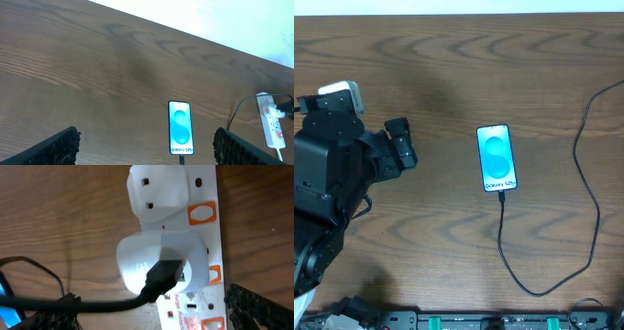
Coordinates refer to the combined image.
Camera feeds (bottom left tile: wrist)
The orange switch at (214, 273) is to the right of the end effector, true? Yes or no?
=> Yes.
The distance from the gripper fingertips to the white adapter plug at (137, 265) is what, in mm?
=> 26 millimetres.
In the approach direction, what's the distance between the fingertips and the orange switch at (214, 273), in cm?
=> 3.7 centimetres.
